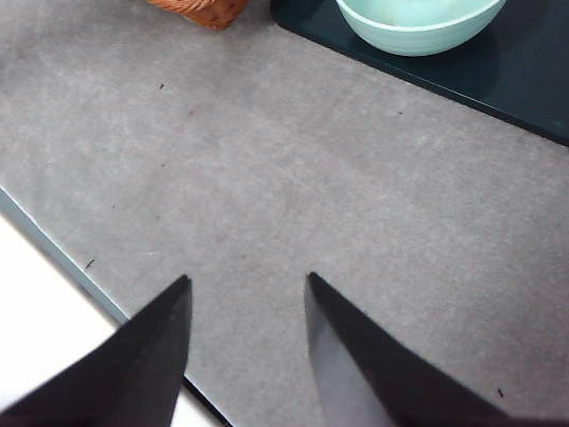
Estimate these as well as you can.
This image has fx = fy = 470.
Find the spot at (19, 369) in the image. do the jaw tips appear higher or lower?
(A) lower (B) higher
B
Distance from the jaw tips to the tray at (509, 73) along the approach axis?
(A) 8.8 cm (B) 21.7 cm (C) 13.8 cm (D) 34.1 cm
B
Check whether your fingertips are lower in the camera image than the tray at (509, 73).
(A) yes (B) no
A
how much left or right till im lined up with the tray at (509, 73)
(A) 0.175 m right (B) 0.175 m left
A
